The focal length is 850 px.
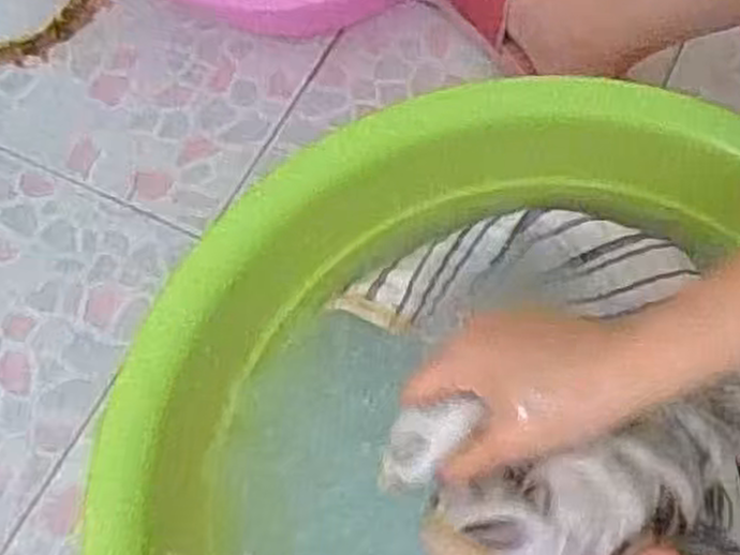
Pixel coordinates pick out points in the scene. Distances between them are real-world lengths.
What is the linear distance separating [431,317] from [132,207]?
31.6 centimetres

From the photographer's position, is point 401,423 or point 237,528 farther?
point 237,528

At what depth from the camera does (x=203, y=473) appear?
526 mm

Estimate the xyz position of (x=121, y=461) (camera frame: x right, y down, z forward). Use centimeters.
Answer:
(-13.4, 10.2, 51.4)

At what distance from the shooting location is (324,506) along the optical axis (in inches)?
21.09

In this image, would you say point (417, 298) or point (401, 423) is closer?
point (401, 423)

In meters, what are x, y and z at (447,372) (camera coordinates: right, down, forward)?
(0.039, 0.046, 0.414)

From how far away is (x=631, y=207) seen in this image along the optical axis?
0.570m

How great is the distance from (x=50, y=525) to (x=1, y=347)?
0.146 m

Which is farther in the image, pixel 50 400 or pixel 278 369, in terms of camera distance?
pixel 50 400

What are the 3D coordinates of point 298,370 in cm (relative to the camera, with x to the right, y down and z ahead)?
(-4.1, 5.8, 55.7)

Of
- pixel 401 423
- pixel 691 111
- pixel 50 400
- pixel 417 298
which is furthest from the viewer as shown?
pixel 50 400

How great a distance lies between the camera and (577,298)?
0.569m

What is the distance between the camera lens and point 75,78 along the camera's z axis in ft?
2.654

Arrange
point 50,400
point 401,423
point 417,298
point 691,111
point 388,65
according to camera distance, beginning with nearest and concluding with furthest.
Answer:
point 401,423 → point 691,111 → point 417,298 → point 50,400 → point 388,65

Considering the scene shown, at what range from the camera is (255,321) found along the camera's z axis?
553mm

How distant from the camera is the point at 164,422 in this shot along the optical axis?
528 millimetres

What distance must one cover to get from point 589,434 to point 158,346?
0.269 meters

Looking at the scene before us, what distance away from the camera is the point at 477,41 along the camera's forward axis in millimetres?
780

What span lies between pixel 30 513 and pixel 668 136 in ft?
1.734

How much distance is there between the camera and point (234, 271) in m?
0.547

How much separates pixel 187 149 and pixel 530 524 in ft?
1.703

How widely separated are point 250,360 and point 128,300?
215 millimetres
